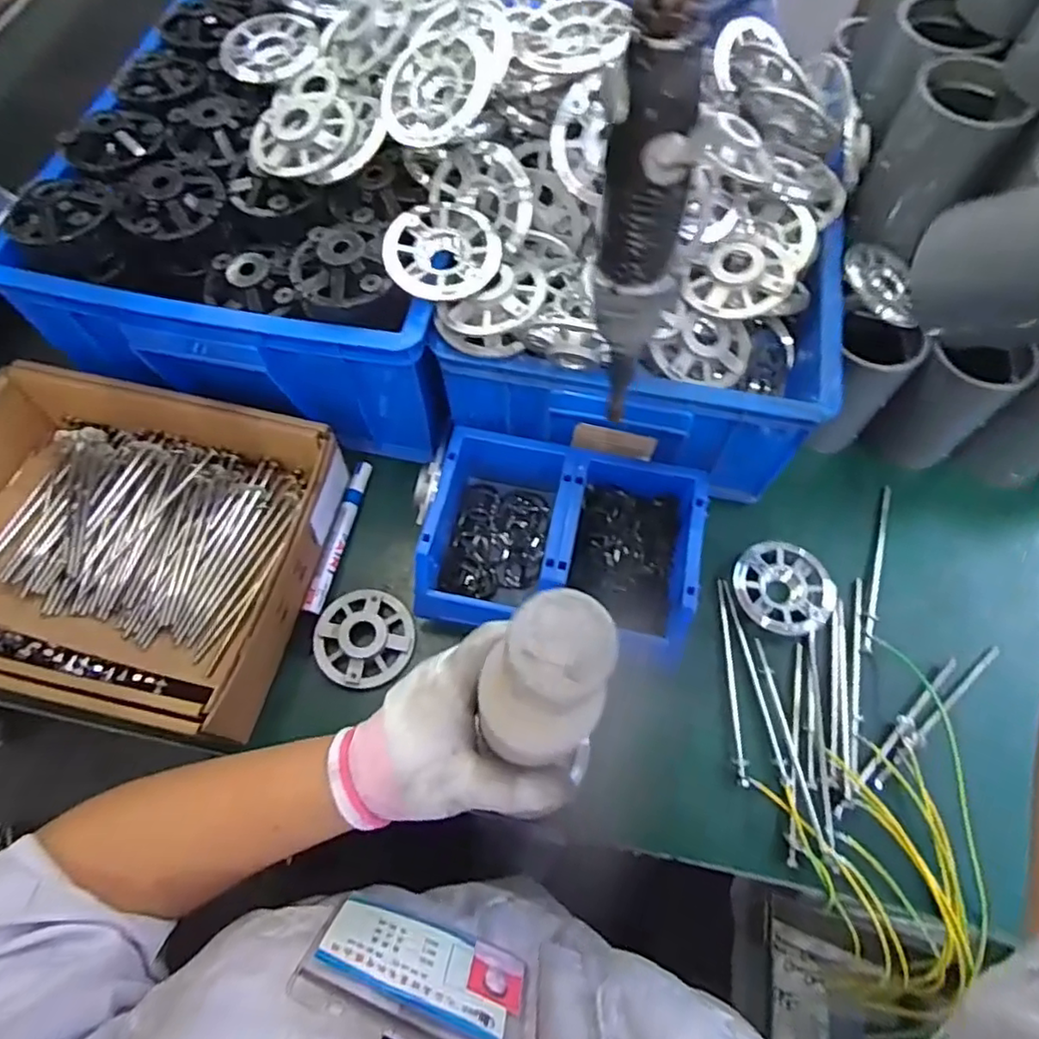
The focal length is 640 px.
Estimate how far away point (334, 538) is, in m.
0.557
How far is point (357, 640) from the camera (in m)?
0.514
